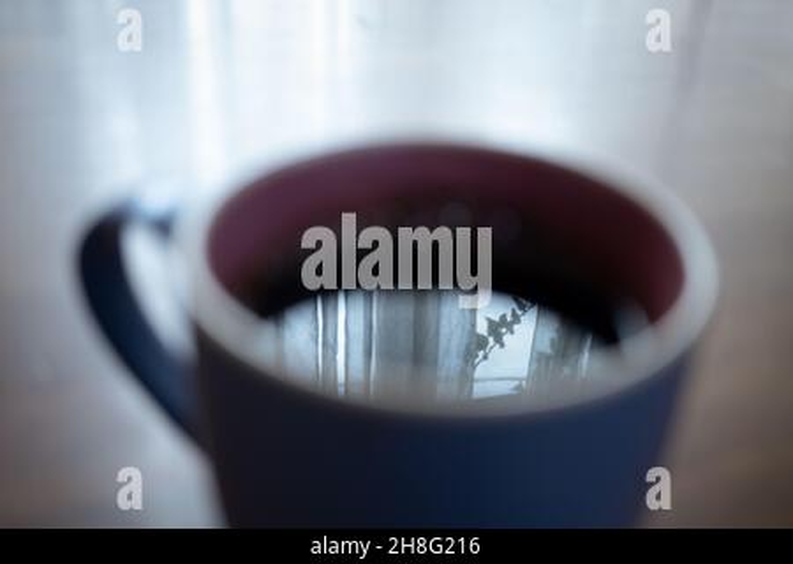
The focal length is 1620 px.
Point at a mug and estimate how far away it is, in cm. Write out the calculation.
Location: (418, 443)
Endpoints: (111, 342), (698, 337)
Size in pixels = √((698 − 111)² + (342 − 337)²) = 587 px
Physical size ≈ 9.3 cm
Depth = focal length × physical size / size in pixels = 1620 × 9.3 / 587 = 25.7 cm
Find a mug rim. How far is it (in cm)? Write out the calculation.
Location: (615, 363)
Endpoints: (192, 279), (716, 284)
Size in pixels = √((716 − 192)² + (284 − 279)²) = 524 px
Physical size ≈ 8.3 cm
Depth = focal length × physical size / size in pixels = 1620 × 8.3 / 524 = 25.7 cm
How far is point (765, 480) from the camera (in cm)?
33.4
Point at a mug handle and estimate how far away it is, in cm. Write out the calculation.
Location: (127, 309)
Endpoints: (103, 215), (187, 434)
Size in pixels = √((187 − 103)² + (434 − 215)²) = 235 px
Physical size ≈ 4.2 cm
Depth = focal length × physical size / size in pixels = 1620 × 4.2 / 235 = 29.0 cm
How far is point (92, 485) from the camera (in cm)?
32.2
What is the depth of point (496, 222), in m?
0.303
